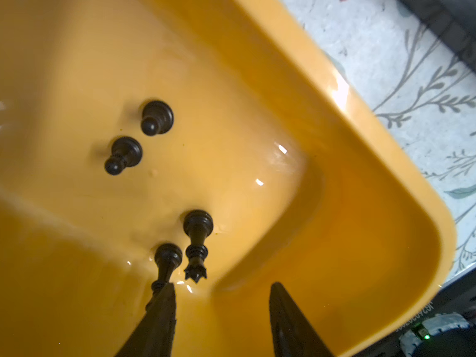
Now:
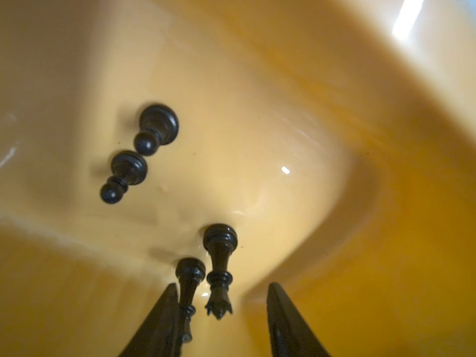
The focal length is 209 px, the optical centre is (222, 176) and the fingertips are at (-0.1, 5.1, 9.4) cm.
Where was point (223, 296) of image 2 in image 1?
[200, 264]
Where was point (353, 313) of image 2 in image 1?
[305, 287]
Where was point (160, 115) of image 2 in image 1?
[161, 108]
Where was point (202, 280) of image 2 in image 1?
[179, 263]
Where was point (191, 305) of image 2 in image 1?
[167, 282]
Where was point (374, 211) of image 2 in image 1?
[323, 204]
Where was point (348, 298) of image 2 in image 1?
[302, 276]
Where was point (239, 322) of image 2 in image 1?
[210, 311]
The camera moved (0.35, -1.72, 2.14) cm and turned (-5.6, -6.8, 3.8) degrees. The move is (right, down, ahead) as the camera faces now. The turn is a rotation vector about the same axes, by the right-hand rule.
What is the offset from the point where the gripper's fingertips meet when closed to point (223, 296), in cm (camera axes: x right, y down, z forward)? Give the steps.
Same point in image 1: (200, 264)
Lens distortion: small
Corrected for the turn = (200, 264) rotated by (5.6, 6.8, -3.8) degrees = (230, 241)
Disparity in y = 241 - 296 = -55 px
Pixels from centre = 241 - 176 = 65 px
Depth = (focal length * move down - pixels from centre * move ahead) / disparity = (209 * (-1.72) - 65 * 2.14) / (-55) = (-359.48 - 139.1) / (-55) = -498.58 / (-55) = 9.1 cm
Right of the camera: about 0.1 cm
Down from the camera: about 4.9 cm
From the fingertips = (right, down, depth) - fingertips = (0.1, 4.9, 9.1) - (-0.1, 5.1, 9.4) = (0.2, -0.2, -0.3) cm
Between the fingers? yes
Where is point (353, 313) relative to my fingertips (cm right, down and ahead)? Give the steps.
Same point in image 1: (305, 287)
Lens distortion: small
Corrected for the turn = (305, 287) rotated by (5.6, 6.8, -3.8) degrees = (337, 261)
Disparity in y = 261 - 313 = -52 px
Pixels from centre = 261 - 176 = 85 px
Depth = (focal length * move down - pixels from centre * move ahead) / disparity = (209 * (-1.72) - 85 * 2.14) / (-52) = (-359.48 - 181.9) / (-52) = -541.38 / (-52) = 10.4 cm
Right of the camera: about 6.6 cm
Down from the camera: about 6.4 cm
From the fingertips = (right, down, depth) - fingertips = (6.6, 6.4, 10.4) - (-0.1, 5.1, 9.4) = (6.7, 1.3, 1.0) cm
Between the fingers? no
